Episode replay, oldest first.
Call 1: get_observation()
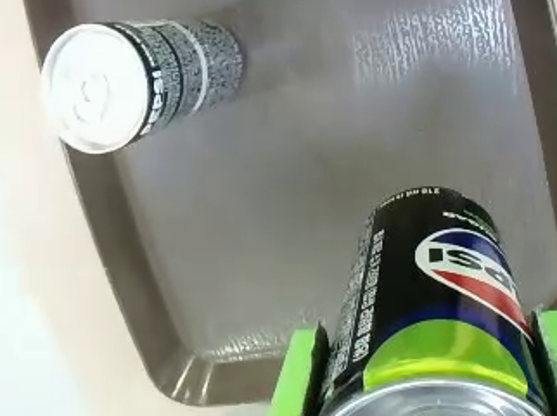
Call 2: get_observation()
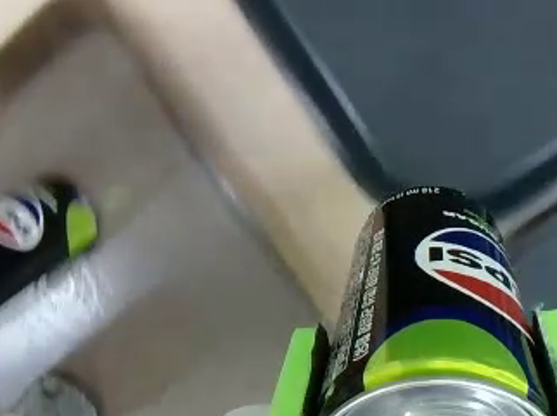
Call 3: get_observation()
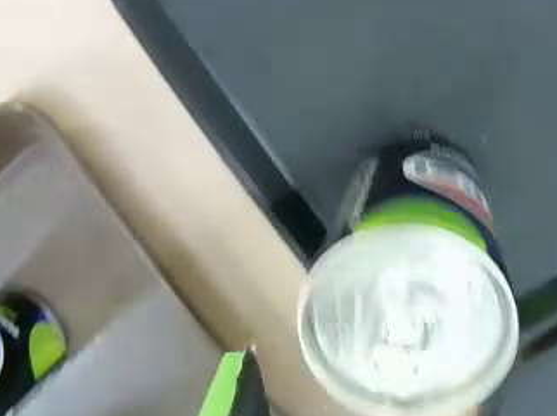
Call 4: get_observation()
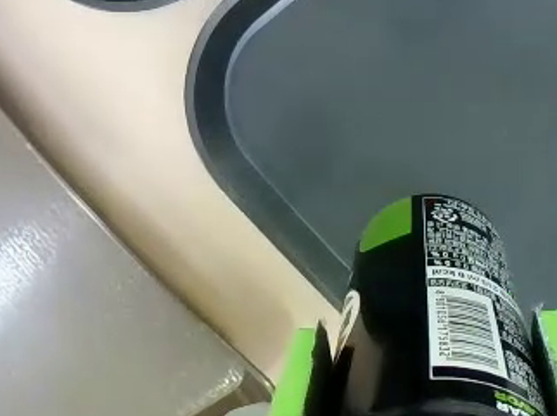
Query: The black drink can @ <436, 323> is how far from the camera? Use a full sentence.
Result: The depth of the black drink can @ <436, 323> is 4.8 inches.
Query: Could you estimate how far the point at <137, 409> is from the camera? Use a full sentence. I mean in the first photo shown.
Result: The point at <137, 409> appears at a camera distance of 17.9 inches.
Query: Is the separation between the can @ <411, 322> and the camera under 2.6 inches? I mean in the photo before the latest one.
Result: No
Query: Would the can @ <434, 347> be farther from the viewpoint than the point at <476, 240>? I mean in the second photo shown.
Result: No
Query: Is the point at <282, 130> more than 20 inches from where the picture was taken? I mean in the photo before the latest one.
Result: No
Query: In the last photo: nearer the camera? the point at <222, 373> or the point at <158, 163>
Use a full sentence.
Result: Measured from the camera, the closer of the point at <222, 373> and the point at <158, 163> is the point at <158, 163>.
